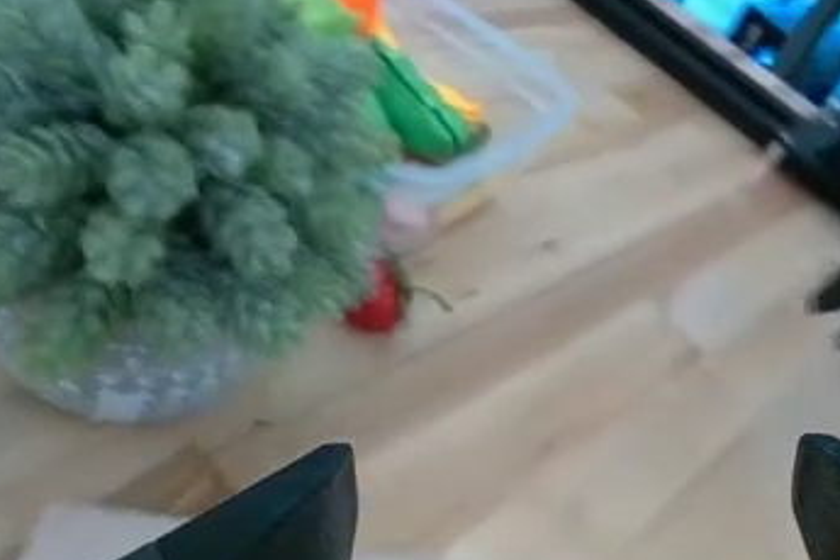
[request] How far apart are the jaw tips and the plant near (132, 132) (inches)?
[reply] 6 in
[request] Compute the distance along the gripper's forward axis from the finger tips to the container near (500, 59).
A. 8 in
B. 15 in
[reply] B. 15 in
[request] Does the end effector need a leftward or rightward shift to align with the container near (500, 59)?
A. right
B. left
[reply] B. left
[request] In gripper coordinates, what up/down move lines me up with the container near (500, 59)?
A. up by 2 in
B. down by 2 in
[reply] A. up by 2 in
